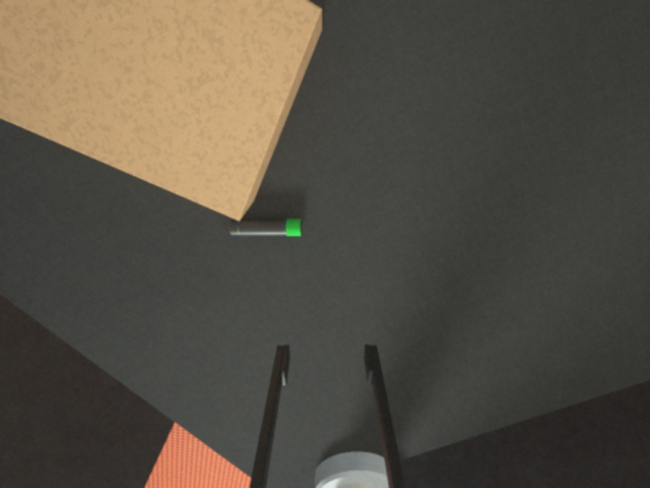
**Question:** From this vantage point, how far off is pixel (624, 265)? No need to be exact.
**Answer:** ~202 mm.

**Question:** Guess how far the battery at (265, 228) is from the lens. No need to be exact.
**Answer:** ~176 mm.

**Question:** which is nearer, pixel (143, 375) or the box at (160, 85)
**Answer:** The box at (160, 85).

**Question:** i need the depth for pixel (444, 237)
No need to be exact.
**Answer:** ~191 mm.

